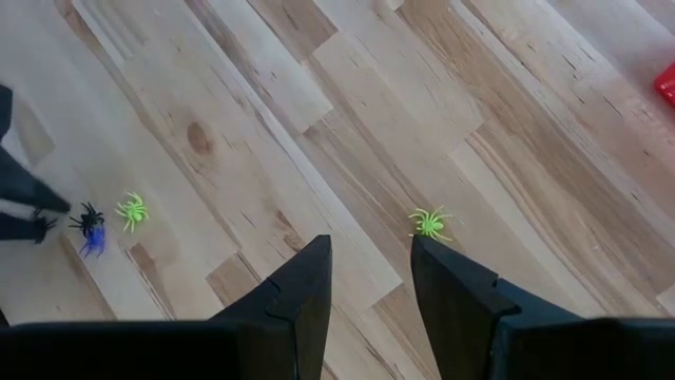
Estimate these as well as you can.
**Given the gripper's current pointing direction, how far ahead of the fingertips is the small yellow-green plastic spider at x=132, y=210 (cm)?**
18.3 cm

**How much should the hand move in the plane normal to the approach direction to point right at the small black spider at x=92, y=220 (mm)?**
left by 241 mm, down by 79 mm

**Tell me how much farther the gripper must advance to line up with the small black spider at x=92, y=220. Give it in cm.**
18.6 cm

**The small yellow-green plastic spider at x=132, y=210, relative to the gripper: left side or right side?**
left

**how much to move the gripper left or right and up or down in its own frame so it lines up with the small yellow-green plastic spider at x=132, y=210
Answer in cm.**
left by 20.0 cm, down by 6.8 cm

